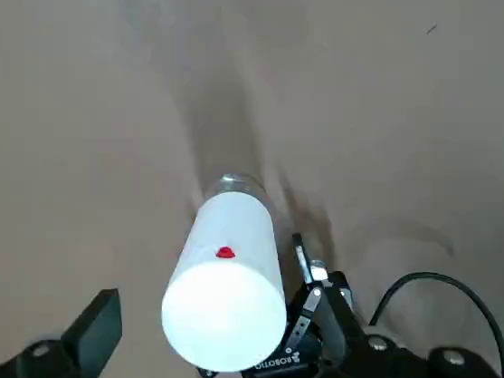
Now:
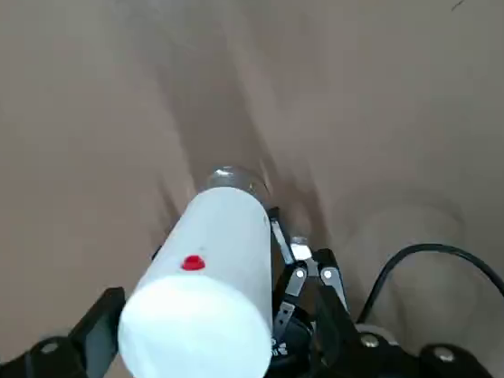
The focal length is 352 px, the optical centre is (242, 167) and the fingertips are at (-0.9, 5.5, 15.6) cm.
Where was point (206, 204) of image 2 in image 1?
[219, 206]
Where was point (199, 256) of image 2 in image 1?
[229, 248]
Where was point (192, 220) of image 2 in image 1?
[209, 220]
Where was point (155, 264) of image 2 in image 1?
[187, 255]
